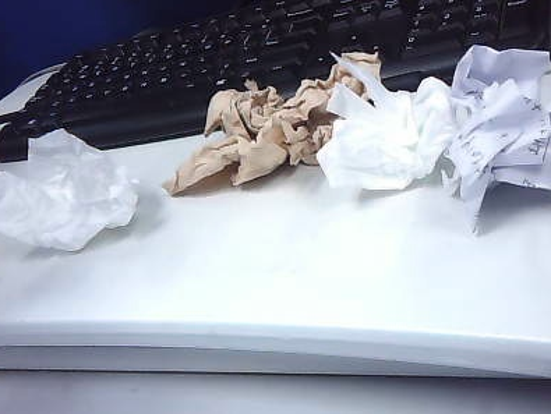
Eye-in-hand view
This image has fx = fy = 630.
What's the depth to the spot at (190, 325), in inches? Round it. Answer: Its depth is about 11 in.
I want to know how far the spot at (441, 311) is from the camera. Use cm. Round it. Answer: It's 22 cm away.
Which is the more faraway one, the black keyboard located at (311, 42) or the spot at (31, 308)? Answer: The black keyboard located at (311, 42) is the farther one.
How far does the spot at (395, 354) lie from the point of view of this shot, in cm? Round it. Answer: It's 23 cm away.
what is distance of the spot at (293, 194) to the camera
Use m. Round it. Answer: I'd estimate 0.33 m.
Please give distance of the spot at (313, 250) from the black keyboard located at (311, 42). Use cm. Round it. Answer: I'd say 20 cm.
